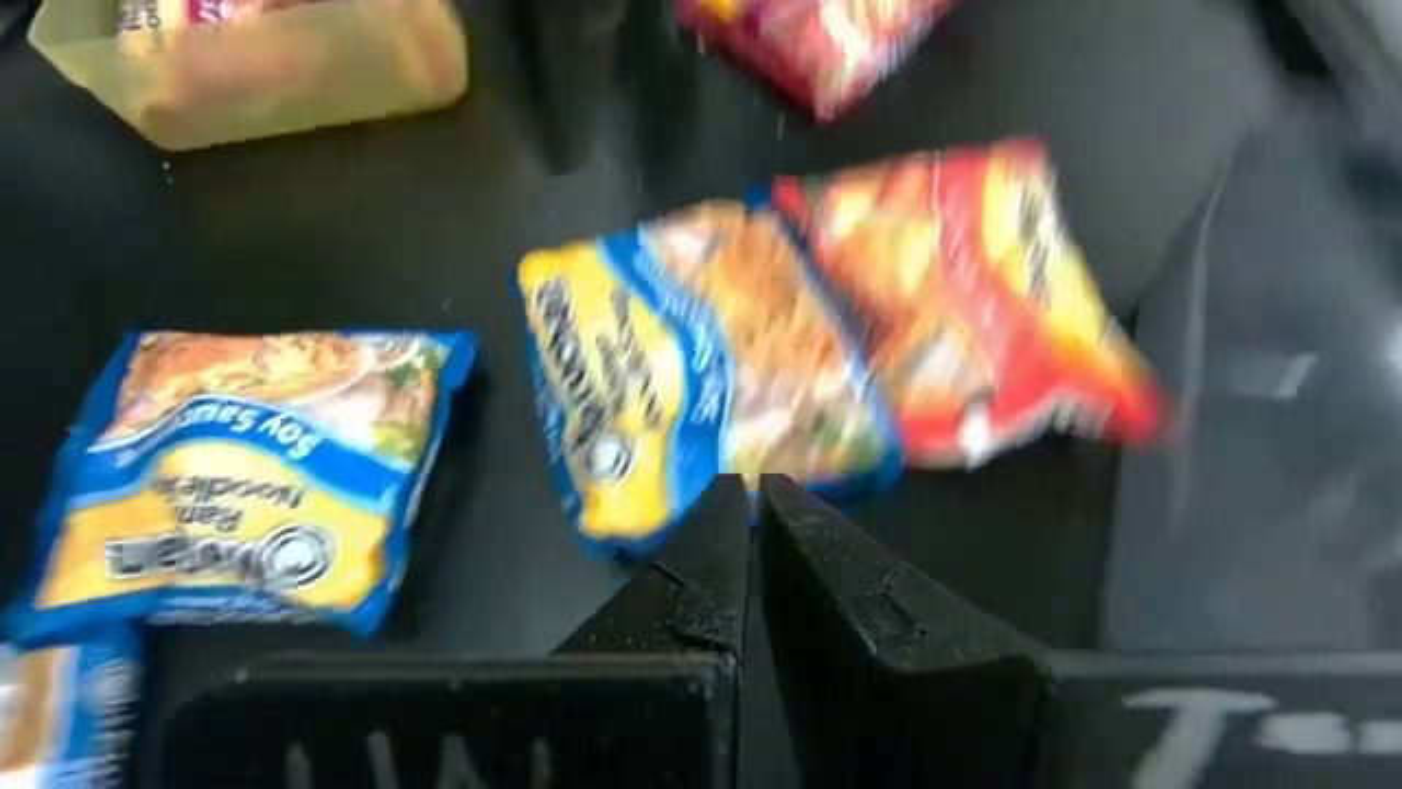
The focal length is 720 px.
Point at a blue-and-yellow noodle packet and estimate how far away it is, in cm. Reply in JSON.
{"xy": [250, 448], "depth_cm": 24.1}
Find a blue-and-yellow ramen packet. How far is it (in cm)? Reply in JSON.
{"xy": [71, 687], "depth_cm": 22.3}
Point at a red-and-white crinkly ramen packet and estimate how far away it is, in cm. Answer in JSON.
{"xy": [947, 253], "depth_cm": 26.0}
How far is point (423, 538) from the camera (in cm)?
26.2
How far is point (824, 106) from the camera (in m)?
0.357
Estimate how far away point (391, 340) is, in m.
0.283
